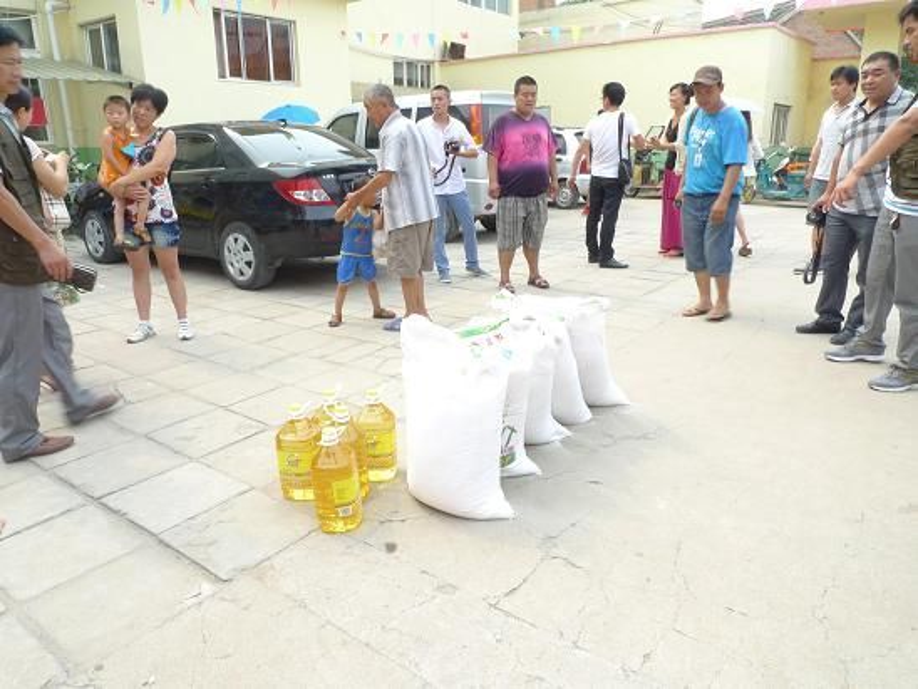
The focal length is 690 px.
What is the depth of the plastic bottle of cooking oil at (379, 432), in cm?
287.1
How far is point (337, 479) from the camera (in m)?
2.500
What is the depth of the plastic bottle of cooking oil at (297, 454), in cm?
270.8
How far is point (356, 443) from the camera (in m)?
2.715
